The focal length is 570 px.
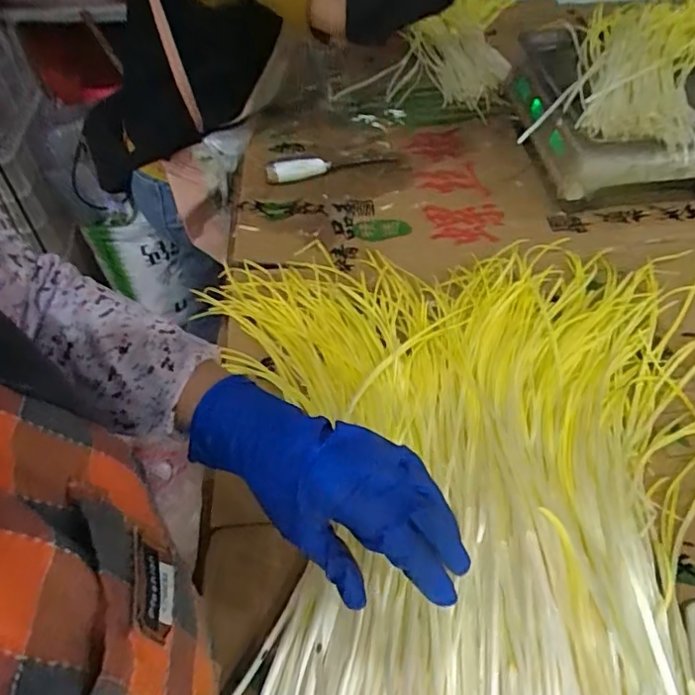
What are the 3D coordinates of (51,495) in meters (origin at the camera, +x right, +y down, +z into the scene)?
(-0.124, 0.062, 0.240)

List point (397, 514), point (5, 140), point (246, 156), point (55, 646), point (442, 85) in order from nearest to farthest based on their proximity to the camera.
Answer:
point (55, 646) < point (397, 514) < point (246, 156) < point (442, 85) < point (5, 140)

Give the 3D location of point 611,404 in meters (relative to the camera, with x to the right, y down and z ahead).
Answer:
(0.243, 0.052, 0.525)

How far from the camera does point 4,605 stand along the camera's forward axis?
0.600 feet

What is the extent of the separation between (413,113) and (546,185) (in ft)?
0.92

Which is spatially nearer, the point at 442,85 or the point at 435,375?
the point at 435,375

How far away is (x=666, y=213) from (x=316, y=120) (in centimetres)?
53.9

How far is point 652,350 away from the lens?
0.59 meters

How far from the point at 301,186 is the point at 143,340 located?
0.48 metres

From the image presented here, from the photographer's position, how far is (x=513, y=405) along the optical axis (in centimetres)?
49.4

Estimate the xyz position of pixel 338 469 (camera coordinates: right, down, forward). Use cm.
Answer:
(-0.6, 7.3, 33.9)

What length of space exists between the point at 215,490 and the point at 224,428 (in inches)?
7.95

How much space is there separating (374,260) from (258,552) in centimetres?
37.1

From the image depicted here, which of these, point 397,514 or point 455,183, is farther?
point 455,183

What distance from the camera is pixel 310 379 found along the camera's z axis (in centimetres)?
56.5

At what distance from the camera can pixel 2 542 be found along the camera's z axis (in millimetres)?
192

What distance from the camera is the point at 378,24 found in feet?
2.35

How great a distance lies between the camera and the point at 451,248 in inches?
28.40

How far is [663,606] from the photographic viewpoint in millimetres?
409

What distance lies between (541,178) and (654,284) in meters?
0.26

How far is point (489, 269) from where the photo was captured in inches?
26.07

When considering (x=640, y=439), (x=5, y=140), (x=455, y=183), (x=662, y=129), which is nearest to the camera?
(x=640, y=439)

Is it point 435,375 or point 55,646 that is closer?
point 55,646
